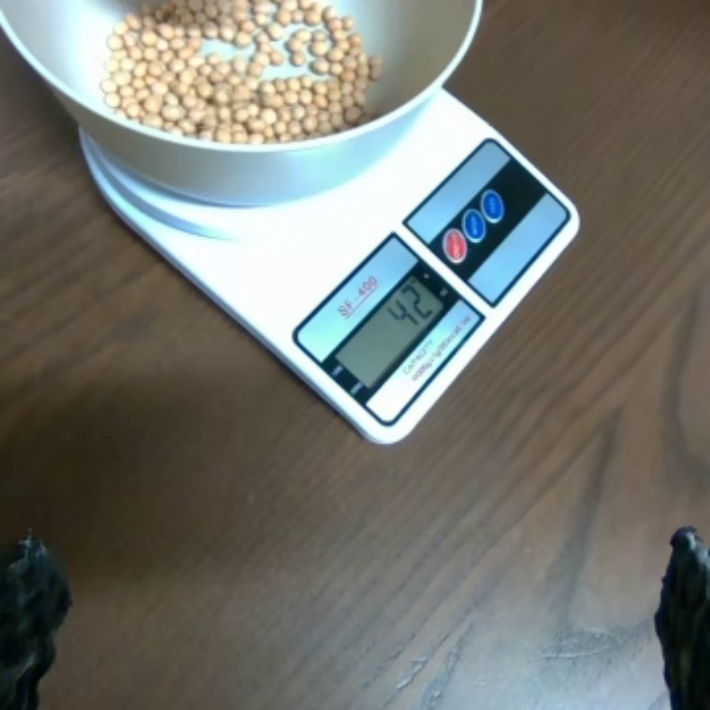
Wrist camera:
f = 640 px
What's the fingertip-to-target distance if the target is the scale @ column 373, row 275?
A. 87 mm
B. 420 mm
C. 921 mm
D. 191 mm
D

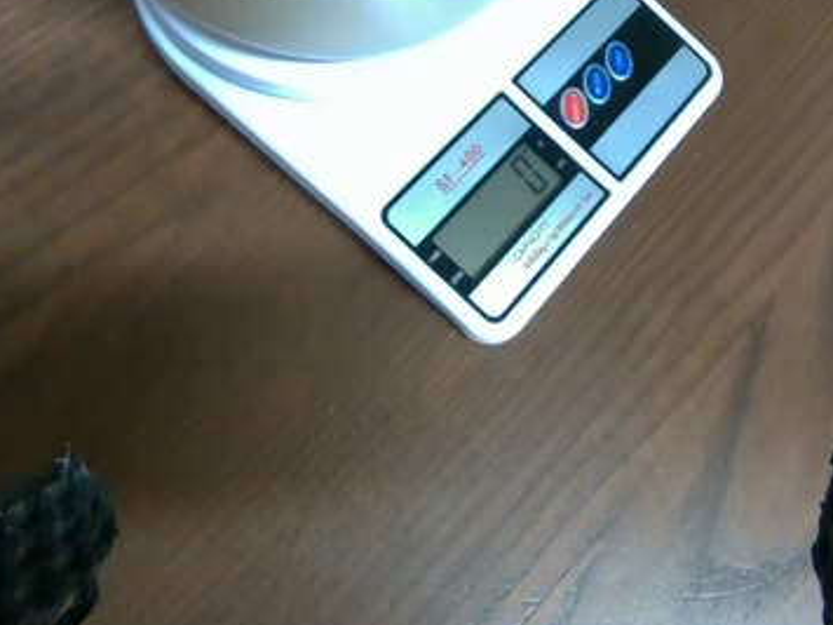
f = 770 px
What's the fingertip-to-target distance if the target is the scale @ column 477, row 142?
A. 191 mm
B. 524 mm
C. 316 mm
A

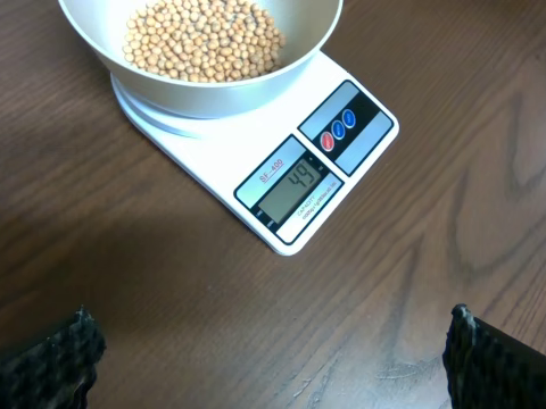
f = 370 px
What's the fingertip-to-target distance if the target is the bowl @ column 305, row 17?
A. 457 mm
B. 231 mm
B

